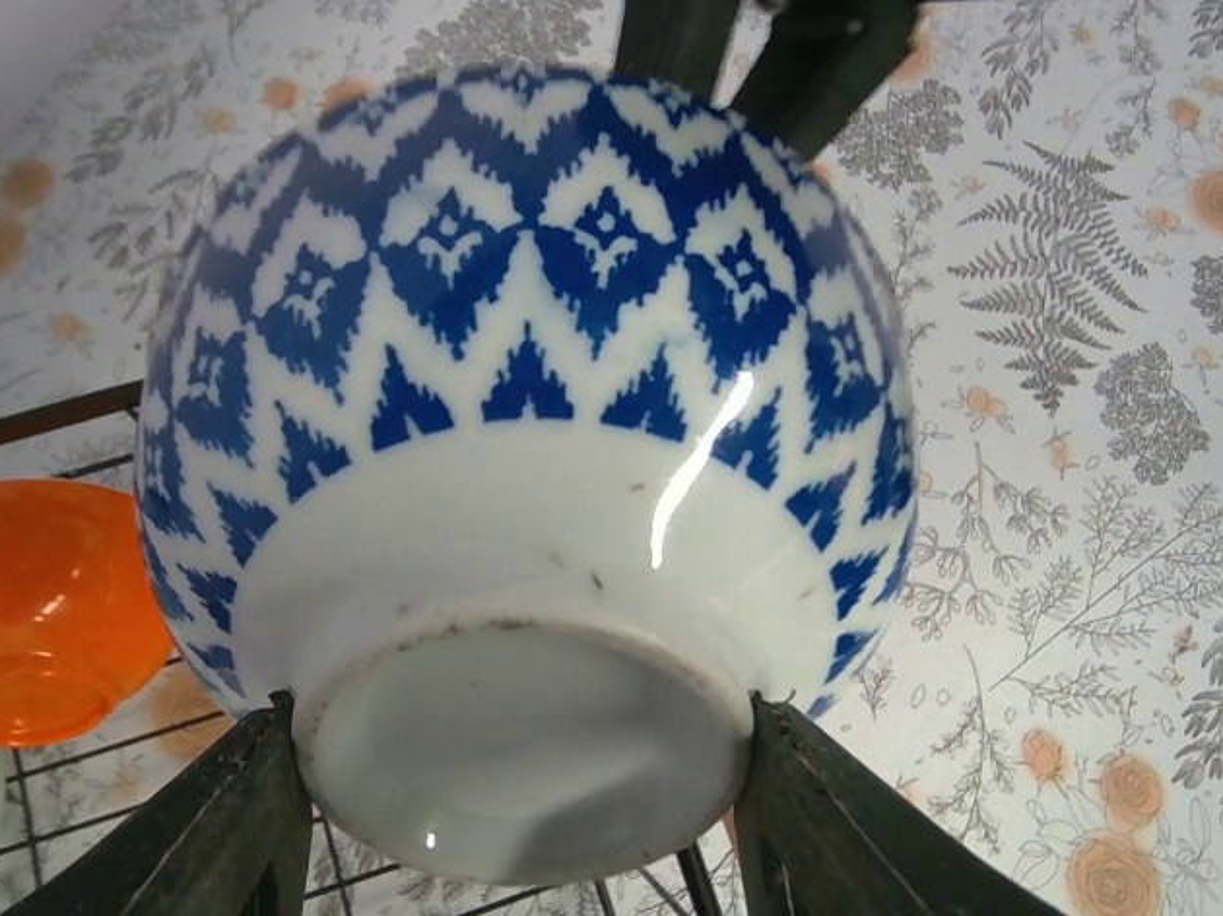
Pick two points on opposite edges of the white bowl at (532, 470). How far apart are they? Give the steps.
Real size: about 8.2 cm
Opposite edges: (287, 687), (806, 168)
Size in the image = sqrt((806 - 287)^2 + (687 - 168)^2) = 734 px
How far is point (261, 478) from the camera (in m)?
0.086
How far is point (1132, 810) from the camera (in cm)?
36.5
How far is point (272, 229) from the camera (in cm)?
9.0
